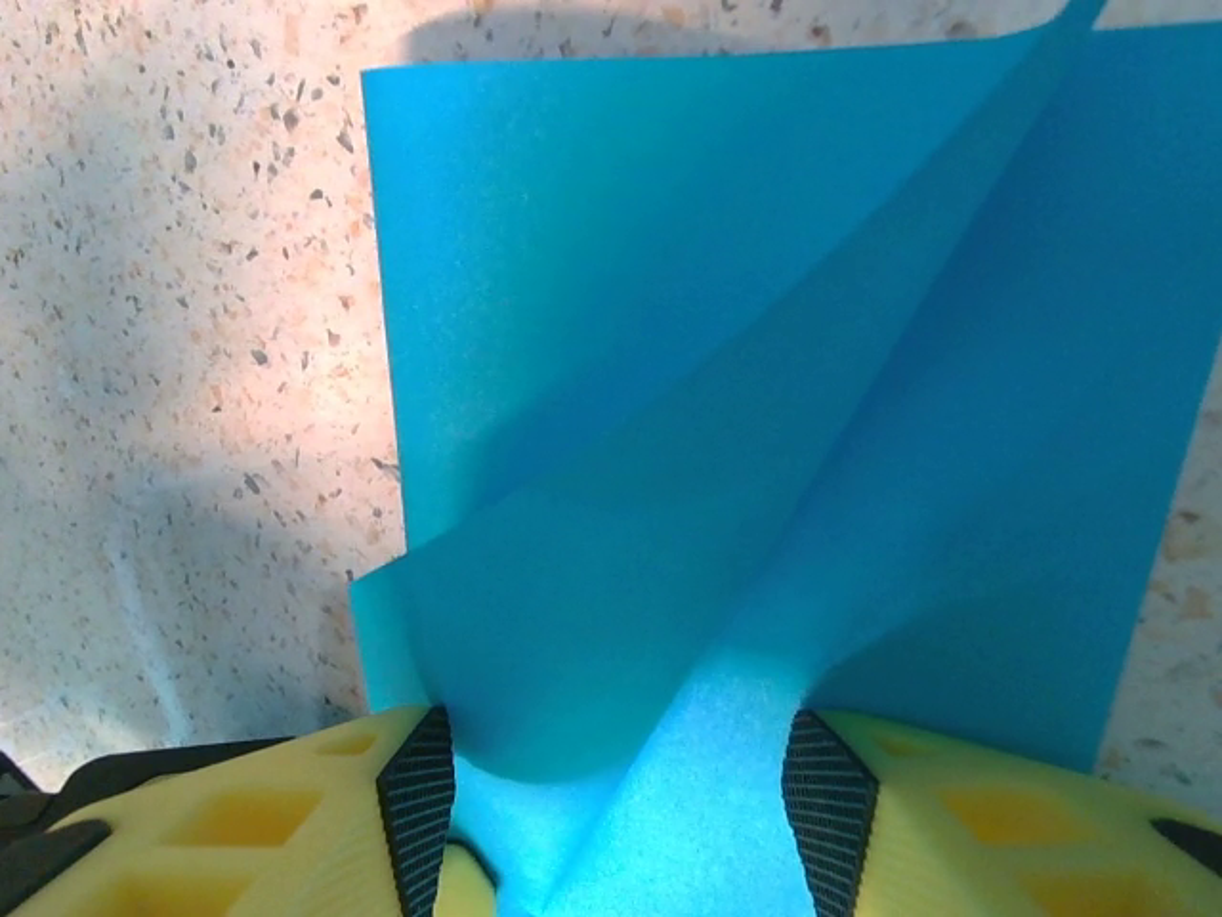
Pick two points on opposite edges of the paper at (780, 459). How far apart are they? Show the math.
Real span: about 9.6 cm
Edge pixels: (401, 459), (1179, 459)
Span in the image = 1179 - 401 = 778 px
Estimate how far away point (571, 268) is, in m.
0.088
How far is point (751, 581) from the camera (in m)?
0.085
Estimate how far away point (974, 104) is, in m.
0.064
